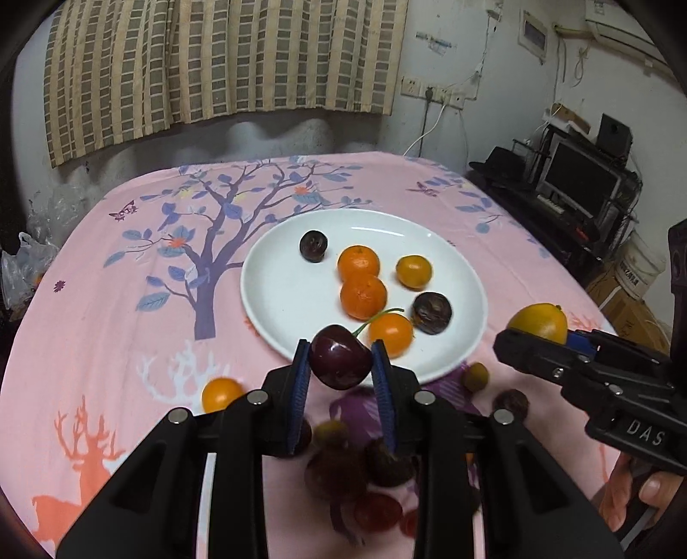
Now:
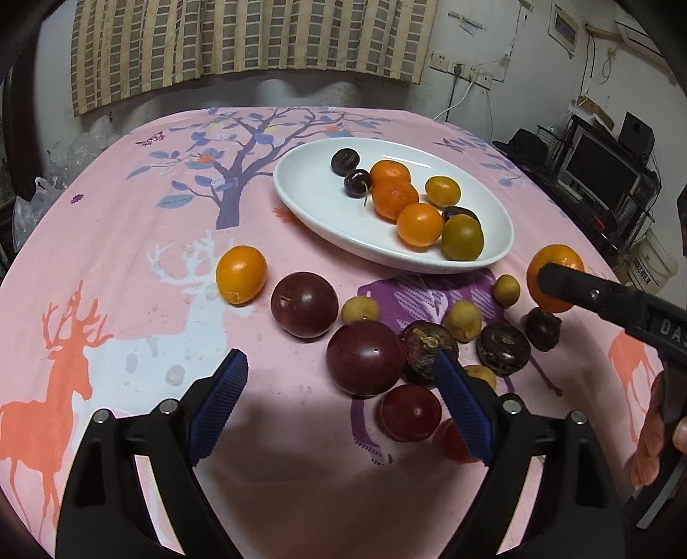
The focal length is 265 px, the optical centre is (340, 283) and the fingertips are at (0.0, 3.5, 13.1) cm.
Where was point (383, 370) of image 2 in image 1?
[354, 484]
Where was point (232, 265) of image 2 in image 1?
[216, 397]
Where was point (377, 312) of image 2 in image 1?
[347, 433]
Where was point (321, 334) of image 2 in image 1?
[299, 453]
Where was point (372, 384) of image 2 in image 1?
[346, 492]
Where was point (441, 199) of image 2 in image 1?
[412, 281]
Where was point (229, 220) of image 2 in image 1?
[206, 328]
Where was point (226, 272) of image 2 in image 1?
[211, 402]
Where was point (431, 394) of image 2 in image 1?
[393, 499]
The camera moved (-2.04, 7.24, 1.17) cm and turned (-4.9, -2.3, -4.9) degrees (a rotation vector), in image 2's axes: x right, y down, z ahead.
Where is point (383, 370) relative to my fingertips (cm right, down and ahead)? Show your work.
Same point in image 1: (354, 484)
Lens distortion: too large to triangulate
Depth ≈ 12.1 cm
Right of the camera ≈ 2.1 cm
Down from the camera ≈ 4.2 cm
From the fingertips = (right, down, depth) - fingertips = (2.1, 4.2, 12.1) - (0.0, 3.5, 13.1) = (2.1, 0.7, -1.0) cm
If I closed now, would that point be between the fingertips? maybe
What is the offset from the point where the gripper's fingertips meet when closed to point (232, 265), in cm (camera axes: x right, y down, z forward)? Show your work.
Same point in image 1: (216, 397)
Lens distortion: too large to triangulate
Depth ≈ 15.7 cm
Right of the camera ≈ -6.8 cm
Down from the camera ≈ -1.1 cm
From the fingertips = (right, down, depth) - fingertips = (-6.8, -1.1, 15.7) - (0.0, 3.5, 13.1) = (-6.8, -4.6, 2.6) cm
If I closed now, would that point be between the fingertips? no
